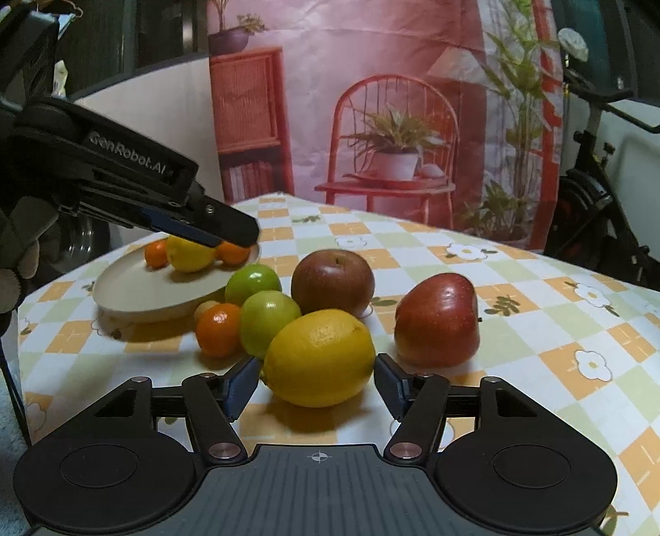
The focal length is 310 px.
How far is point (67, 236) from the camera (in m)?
0.942
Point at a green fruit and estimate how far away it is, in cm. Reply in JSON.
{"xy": [267, 311], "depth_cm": 19.9}
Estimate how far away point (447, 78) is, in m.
0.723
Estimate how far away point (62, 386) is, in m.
0.182
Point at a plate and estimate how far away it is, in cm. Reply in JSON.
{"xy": [134, 292], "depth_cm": 30.1}
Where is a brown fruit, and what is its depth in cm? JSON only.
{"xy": [331, 278], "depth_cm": 21.5}
